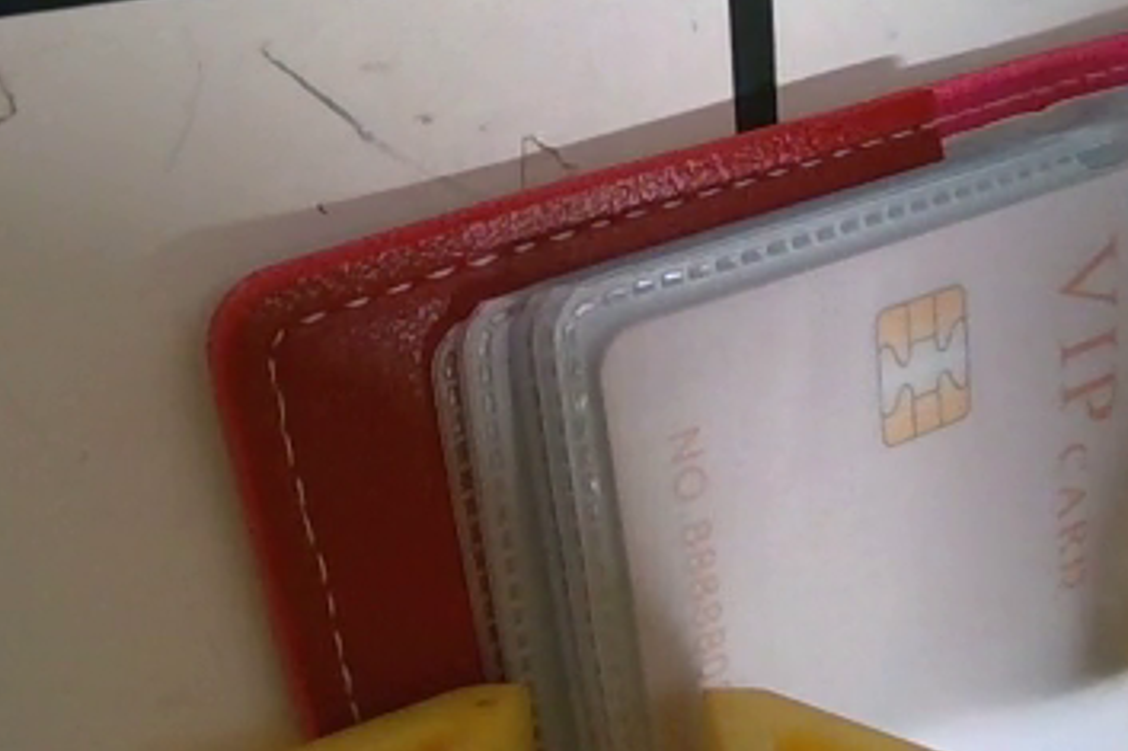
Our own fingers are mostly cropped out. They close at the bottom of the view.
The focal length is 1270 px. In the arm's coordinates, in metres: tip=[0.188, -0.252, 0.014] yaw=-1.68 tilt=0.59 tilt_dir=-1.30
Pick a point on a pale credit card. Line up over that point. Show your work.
Pale credit card: at (889, 471)
Where the gripper would land: (613, 745)
Offset right in the picture ~ 0.022 m
Offset up in the picture ~ 0.019 m
Picture right, in the arm's axes = (cos(yaw), sin(yaw)) = (cos(-1.68), sin(-1.68)) = (-0.109, -0.994)
Picture up, in the arm's axes = (-sin(yaw), cos(yaw)) = (0.994, -0.109)
Move = offset right * picture right + offset up * picture up = 0.022 * (-0.109, -0.994) + 0.019 * (0.994, -0.109) = (0.016, -0.024) m
Target = tip + move = (0.188, -0.252) + (0.016, -0.024) = (0.204, -0.276) m
Length of the move = sqrt(0.016**2 + (-0.024)**2) = 0.029 m
Lined up before the move (within 0.02 m)? 0.029 >= 0.02, so no
